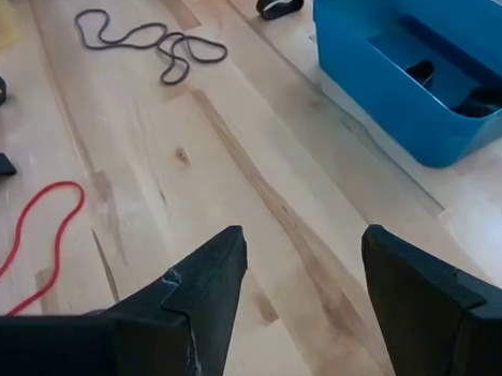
fingertip move to the blue basket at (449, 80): right: 15.3cm, then up: 3.1cm, then forward: 24.5cm
